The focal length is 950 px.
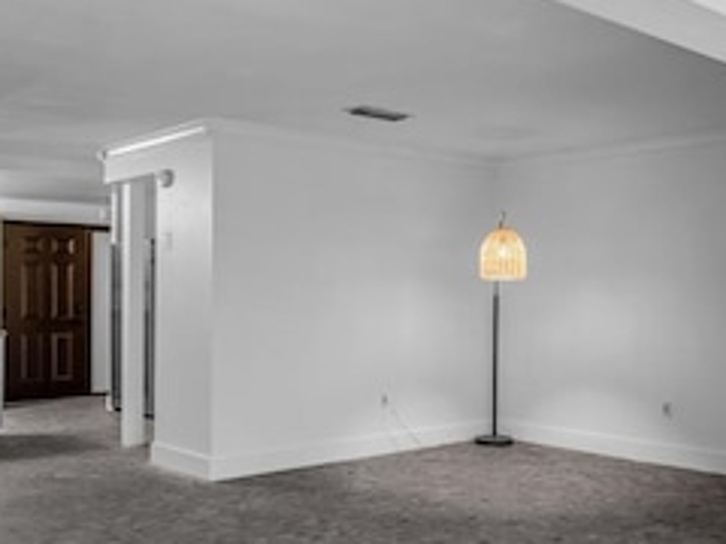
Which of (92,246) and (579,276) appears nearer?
(579,276)

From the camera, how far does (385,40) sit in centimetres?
426

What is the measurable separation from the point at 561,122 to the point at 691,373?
81.8 inches

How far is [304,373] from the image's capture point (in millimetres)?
6819

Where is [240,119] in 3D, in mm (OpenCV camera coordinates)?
(-797, -997, 6284)

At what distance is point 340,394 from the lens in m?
7.05

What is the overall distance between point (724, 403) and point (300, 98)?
3.60 m

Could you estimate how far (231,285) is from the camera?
642cm

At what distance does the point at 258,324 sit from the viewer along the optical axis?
655 cm

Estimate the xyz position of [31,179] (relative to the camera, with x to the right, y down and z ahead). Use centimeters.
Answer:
(-307, -85, 895)

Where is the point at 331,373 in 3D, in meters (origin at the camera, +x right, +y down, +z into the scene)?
(-0.23, 0.75, 7.00)

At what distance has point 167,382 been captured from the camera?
6810 millimetres

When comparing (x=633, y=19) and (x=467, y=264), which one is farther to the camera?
(x=467, y=264)

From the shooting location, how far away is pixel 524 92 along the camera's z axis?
528cm

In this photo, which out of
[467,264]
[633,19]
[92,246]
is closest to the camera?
[633,19]

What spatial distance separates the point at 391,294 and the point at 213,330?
1642 mm

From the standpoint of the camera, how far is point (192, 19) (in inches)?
158

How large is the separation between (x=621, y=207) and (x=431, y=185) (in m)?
1.52

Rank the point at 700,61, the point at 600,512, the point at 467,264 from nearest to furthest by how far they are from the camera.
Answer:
the point at 700,61, the point at 600,512, the point at 467,264

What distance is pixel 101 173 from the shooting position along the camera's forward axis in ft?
27.0

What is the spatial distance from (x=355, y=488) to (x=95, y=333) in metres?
6.61

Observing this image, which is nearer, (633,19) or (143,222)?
(633,19)

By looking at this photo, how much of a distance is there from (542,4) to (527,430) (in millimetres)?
4877
